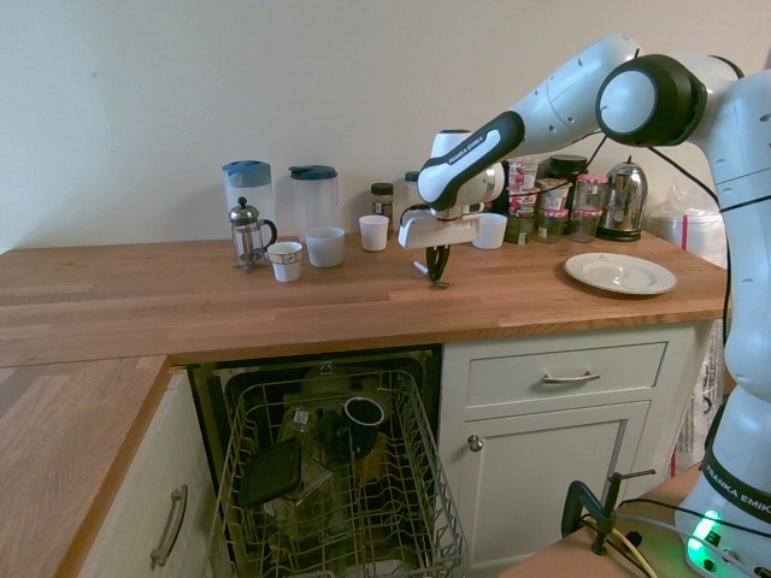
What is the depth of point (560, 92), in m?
0.694
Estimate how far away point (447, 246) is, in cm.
111.0
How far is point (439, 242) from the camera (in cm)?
108.7
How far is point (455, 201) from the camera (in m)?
0.895
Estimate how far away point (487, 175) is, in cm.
91.1
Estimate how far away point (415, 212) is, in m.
1.041
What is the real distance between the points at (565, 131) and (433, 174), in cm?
24.1
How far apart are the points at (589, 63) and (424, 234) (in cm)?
48.6
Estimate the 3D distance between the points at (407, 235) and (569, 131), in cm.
41.2
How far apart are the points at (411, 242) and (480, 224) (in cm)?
17.1
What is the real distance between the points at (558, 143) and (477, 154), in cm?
12.7
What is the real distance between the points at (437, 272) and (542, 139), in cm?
46.4
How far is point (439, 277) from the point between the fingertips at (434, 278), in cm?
1.5
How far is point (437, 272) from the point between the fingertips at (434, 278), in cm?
1.9
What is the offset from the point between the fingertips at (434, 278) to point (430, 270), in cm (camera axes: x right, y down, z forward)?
-1.1, -1.9, -2.8
